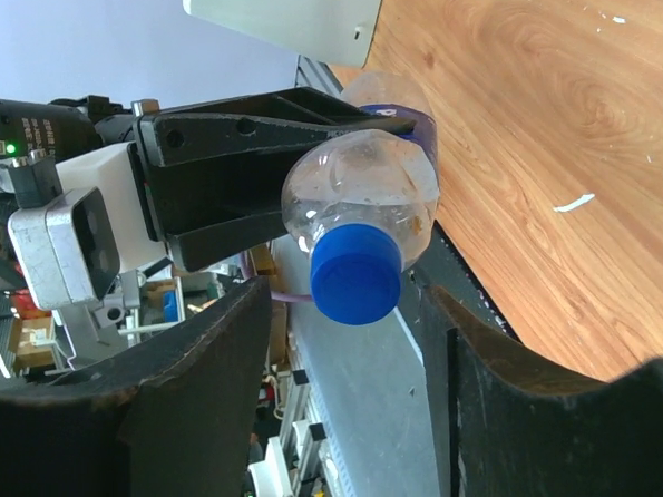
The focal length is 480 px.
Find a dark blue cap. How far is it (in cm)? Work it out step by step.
Position in the image: (356, 255)
Edge pixels: (356, 224), (356, 324)
Size in the image = 324 − 224 = 100 px
Actual size ≈ 3.2 cm
Depth = focal length × actual size / size in the image = 480 × 3.2 / 100 = 15.4 cm
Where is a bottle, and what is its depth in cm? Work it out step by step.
Position in the image: (362, 183)
Edge pixels: (299, 161), (431, 231)
Size in the image = √((431 − 299)² + (231 − 161)²) = 149 px
Actual size ≈ 5.9 cm
Depth = focal length × actual size / size in the image = 480 × 5.9 / 149 = 19.0 cm
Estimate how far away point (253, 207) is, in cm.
24.7
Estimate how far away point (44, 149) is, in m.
0.242
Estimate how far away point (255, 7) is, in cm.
49.0
